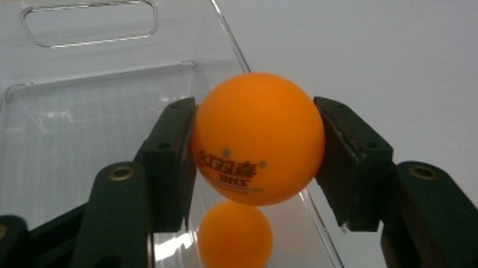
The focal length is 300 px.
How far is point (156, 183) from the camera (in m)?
0.075
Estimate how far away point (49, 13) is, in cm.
28.5
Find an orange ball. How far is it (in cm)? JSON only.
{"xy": [234, 228], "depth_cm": 15.0}
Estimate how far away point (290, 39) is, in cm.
30.6
